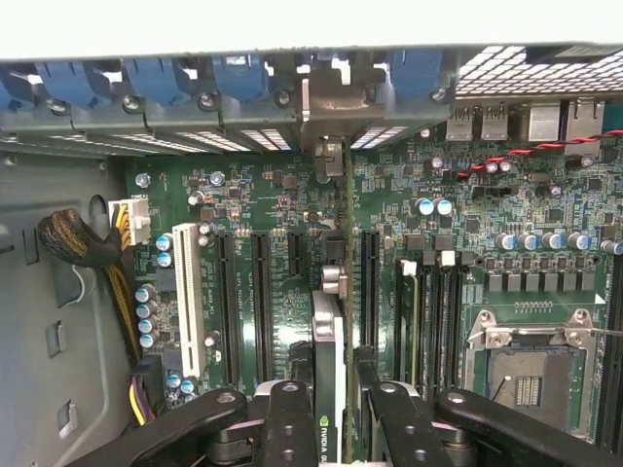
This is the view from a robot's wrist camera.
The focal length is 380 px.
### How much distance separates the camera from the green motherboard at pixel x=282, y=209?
21.4 centimeters

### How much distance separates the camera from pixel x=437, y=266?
21.0 centimeters

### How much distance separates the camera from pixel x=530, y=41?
6.0 centimeters

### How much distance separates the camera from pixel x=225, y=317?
22.1 centimeters

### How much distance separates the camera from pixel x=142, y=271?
22.0 centimeters

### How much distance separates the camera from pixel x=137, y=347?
22.3 centimeters

